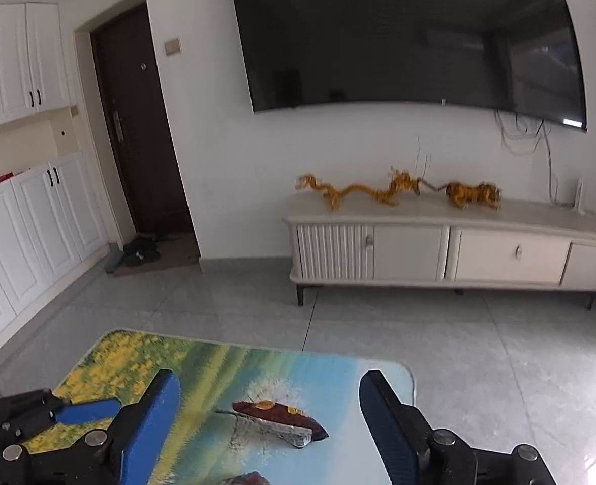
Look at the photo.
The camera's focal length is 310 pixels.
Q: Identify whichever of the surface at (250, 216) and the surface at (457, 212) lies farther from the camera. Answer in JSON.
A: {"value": "surface at (250, 216)"}
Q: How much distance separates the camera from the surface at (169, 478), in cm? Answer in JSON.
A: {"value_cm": 26}
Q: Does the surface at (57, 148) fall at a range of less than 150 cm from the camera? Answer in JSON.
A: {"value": false}
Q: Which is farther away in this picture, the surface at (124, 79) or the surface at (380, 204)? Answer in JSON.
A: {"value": "surface at (124, 79)"}
